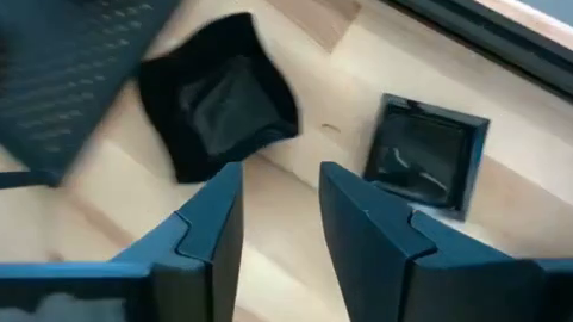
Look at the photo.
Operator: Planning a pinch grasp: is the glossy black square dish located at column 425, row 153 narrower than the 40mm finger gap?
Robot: Nope
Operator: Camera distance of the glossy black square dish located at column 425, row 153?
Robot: The glossy black square dish located at column 425, row 153 sits about 9.2in away.
